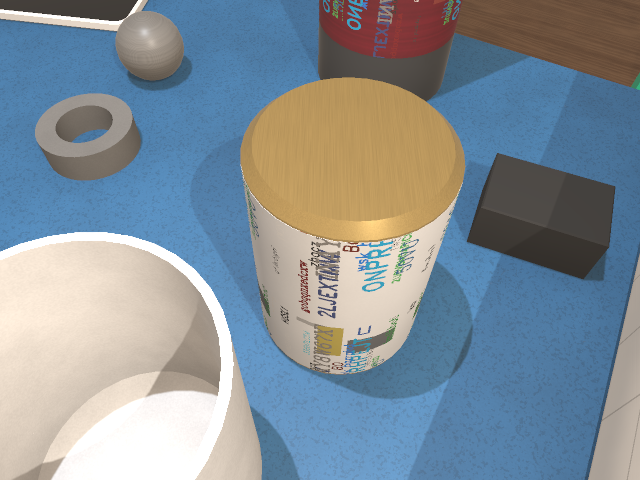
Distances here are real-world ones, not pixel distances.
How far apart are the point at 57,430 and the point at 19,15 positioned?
1.058ft

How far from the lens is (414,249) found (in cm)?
16.6

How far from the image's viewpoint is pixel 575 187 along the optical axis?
26.9 centimetres

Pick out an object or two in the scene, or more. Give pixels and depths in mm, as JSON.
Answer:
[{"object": "box", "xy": [544, 216], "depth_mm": 257}]

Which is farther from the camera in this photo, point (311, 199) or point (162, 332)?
point (162, 332)

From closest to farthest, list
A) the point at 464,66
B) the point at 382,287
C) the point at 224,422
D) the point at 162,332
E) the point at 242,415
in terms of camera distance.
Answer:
1. the point at 224,422
2. the point at 242,415
3. the point at 382,287
4. the point at 162,332
5. the point at 464,66

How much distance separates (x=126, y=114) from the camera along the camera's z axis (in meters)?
0.311

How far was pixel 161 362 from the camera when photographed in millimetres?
227

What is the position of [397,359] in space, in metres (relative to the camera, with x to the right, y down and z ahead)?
(0.036, 0.055, 0.245)

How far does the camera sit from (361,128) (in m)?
0.175

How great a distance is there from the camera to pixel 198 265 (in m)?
0.273

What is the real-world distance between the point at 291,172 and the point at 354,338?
77 mm

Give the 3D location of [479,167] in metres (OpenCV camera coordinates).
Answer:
(0.096, -0.044, 0.318)

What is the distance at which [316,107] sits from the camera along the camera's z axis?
0.593 feet

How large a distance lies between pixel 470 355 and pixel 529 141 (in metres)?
0.156

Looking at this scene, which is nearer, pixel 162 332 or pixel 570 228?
pixel 162 332

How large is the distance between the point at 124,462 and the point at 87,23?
31.9cm

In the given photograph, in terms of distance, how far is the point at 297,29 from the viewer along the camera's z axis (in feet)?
1.308
